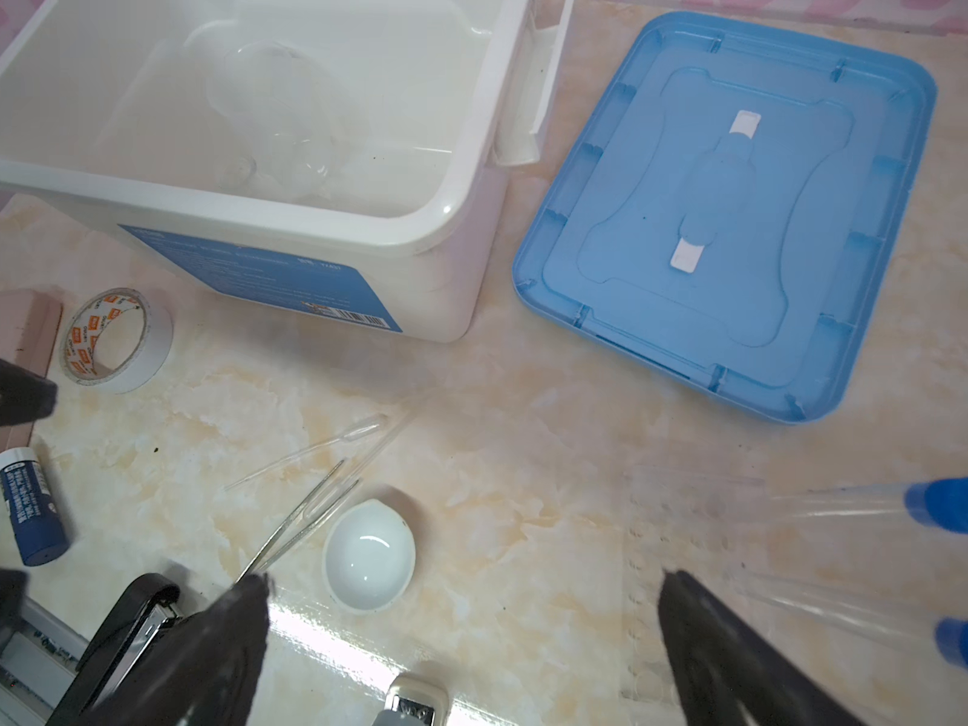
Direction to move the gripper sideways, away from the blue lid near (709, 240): left.
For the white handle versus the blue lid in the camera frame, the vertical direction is up.
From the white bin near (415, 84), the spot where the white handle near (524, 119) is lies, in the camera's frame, 0.070 m to the right, 0.118 m down and 0.159 m back.
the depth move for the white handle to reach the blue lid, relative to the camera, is farther
